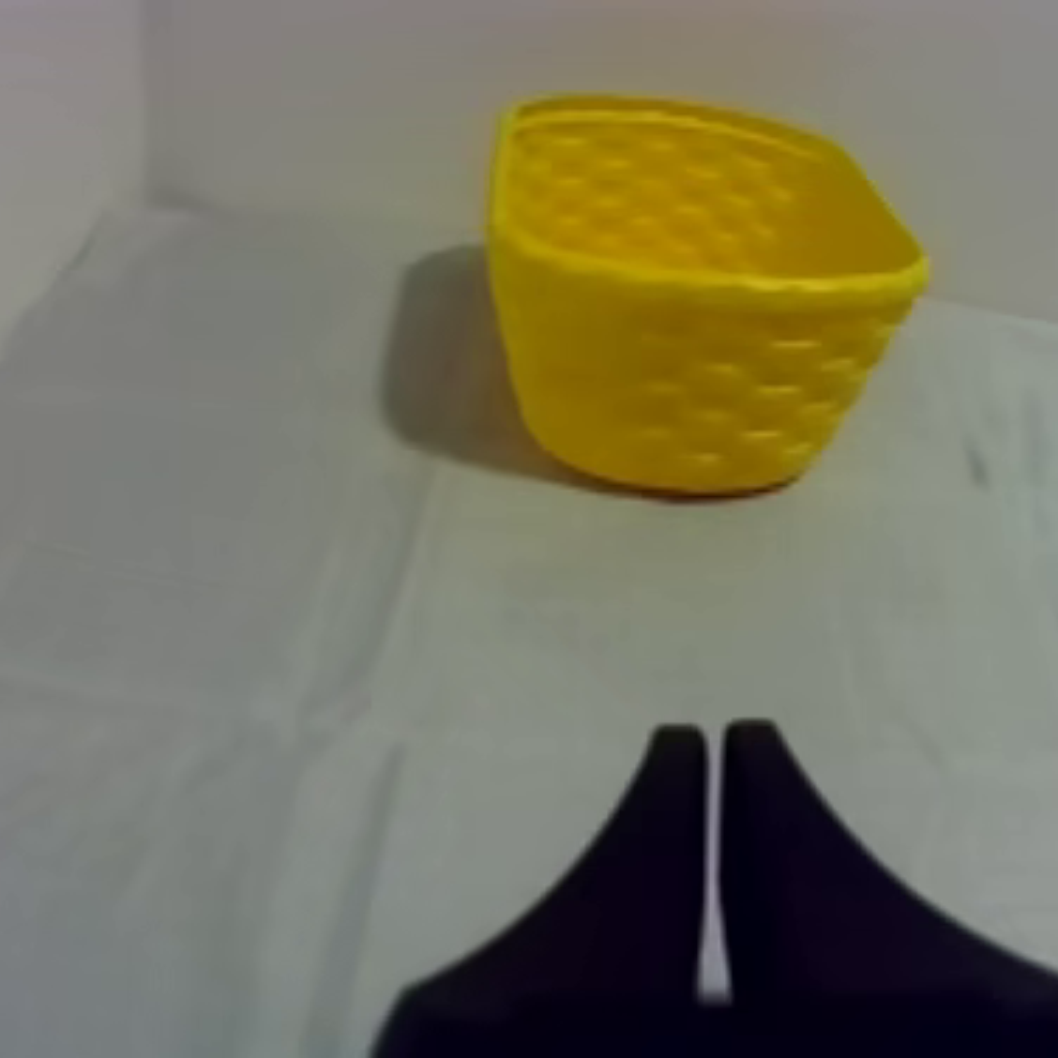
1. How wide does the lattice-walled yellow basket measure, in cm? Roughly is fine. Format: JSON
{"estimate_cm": 17}
